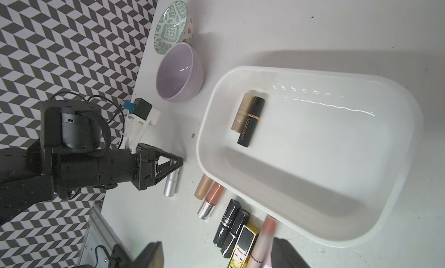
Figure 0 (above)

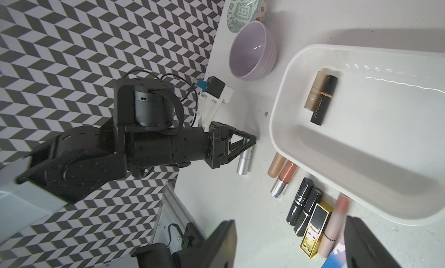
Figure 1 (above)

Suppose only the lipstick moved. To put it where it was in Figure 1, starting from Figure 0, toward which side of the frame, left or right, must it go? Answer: right
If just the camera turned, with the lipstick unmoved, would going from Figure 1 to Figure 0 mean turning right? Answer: yes
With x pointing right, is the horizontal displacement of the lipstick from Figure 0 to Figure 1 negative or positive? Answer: positive
